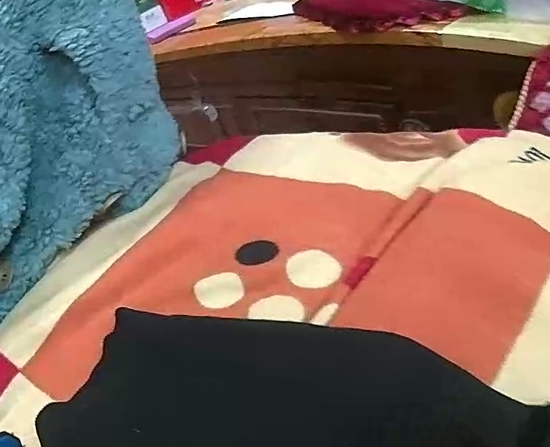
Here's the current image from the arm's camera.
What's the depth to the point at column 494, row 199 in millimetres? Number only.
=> 280
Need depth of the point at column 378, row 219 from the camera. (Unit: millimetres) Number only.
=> 316
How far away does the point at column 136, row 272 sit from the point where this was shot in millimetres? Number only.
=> 353
